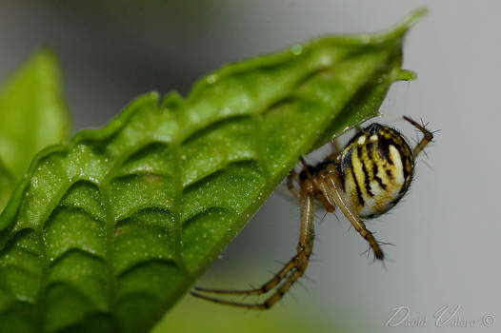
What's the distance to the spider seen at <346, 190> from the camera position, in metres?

~0.047 m

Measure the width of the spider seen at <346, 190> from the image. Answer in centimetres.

~0.6 cm

